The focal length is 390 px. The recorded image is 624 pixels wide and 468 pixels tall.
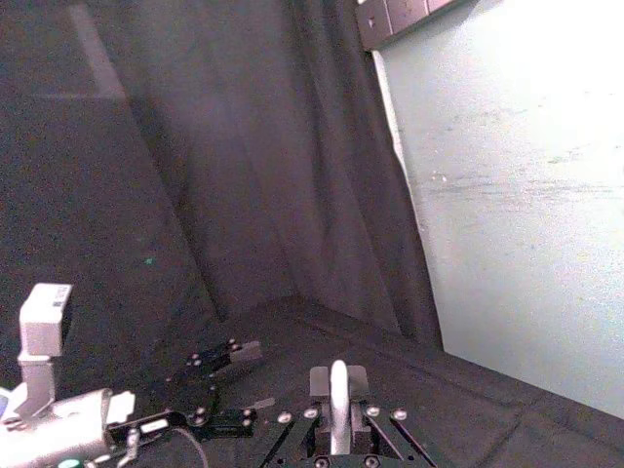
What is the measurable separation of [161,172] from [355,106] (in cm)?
43.1

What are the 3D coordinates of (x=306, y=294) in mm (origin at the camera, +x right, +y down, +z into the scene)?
(-12, 145, 924)

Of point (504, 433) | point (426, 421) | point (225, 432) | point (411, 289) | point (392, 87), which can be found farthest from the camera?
point (411, 289)

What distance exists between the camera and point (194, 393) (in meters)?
0.36

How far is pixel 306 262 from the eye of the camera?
35.73 inches

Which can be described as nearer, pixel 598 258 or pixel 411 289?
pixel 598 258

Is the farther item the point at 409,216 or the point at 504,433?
the point at 409,216

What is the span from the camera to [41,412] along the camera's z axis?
1.060ft

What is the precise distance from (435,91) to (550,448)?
0.62 meters

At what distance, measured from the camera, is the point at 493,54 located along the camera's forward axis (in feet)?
2.08

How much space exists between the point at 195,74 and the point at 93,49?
0.18m

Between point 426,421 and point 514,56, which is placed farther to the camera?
point 514,56

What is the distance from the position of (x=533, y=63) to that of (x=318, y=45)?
1.388 feet

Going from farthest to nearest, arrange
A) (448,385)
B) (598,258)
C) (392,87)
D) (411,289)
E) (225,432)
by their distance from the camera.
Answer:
(411,289)
(392,87)
(598,258)
(448,385)
(225,432)

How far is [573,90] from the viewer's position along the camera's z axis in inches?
21.96

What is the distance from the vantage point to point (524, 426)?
37.1 cm

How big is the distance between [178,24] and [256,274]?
54.0cm

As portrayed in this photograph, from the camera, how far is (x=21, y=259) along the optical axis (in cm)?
68.1

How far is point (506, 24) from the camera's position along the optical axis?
1.974ft

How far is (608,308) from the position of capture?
618 mm

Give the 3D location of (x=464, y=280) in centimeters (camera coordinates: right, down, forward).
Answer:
(33.7, 10.1, 84.4)

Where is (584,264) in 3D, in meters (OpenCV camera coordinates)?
(0.449, 0.050, 0.626)

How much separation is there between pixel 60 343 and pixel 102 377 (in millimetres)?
557
